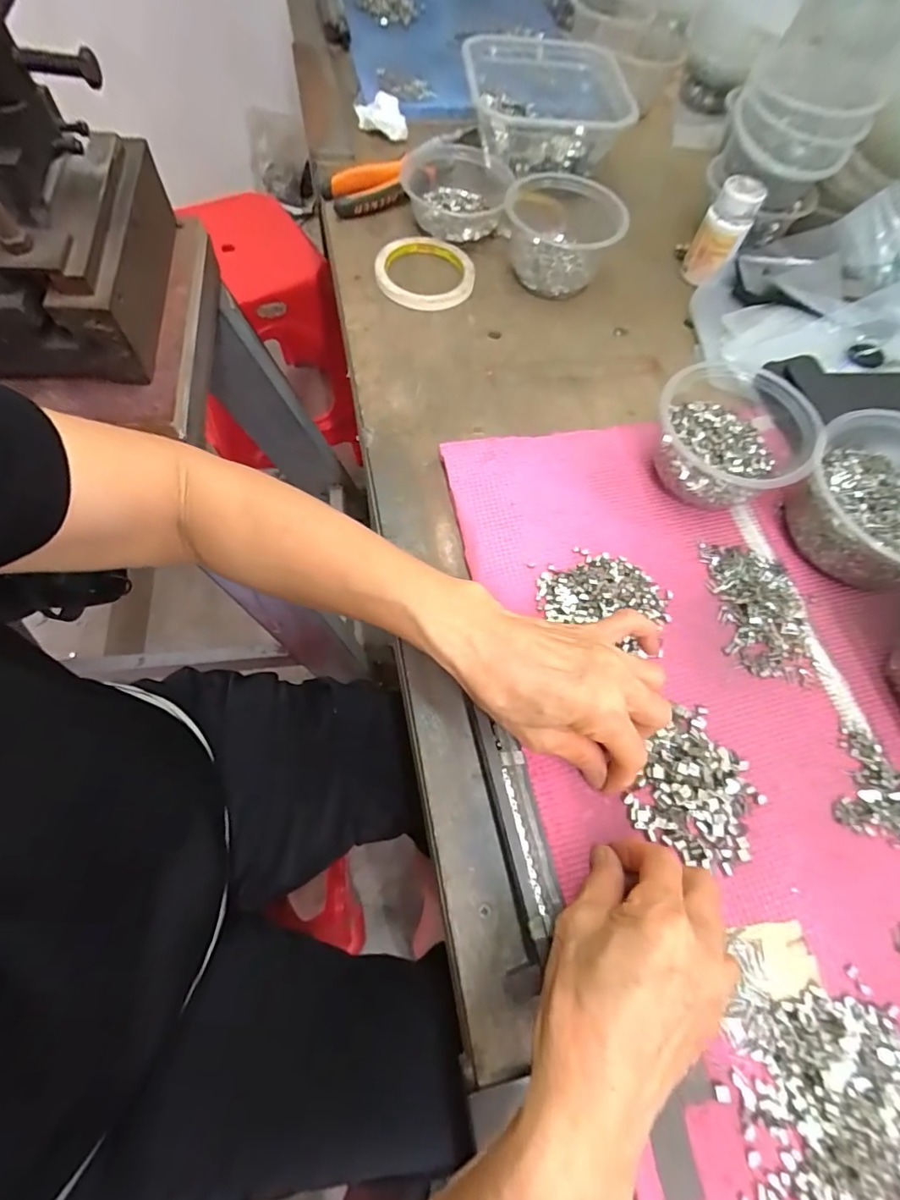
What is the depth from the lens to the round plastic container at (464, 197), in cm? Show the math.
Edge pixels: (400, 180), (514, 180)
Actual size across the view ~ 12.2 cm
Size in the image = 514 - 400 = 114 px
Focal length ~ 500 px
Distance = focal length * actual size / size in the image = 500 * 12.2 / 114 = 53.5 cm
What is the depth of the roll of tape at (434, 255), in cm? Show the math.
Edge pixels: (374, 274), (475, 274)
Actual size across the view ~ 10.1 cm
Size in the image = 475 - 374 = 101 px
Distance = focal length * actual size / size in the image = 500 * 10.1 / 101 = 50.0 cm
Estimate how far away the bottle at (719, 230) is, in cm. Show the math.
Edge pixels: (751, 177), (695, 287)
Actual size across the view ~ 12.4 cm
Size in the image = sqrt((751 - 695)**2 + (287 - 177)**2) = 123 px
Distance = focal length * actual size / size in the image = 500 * 12.4 / 123 = 50.4 cm
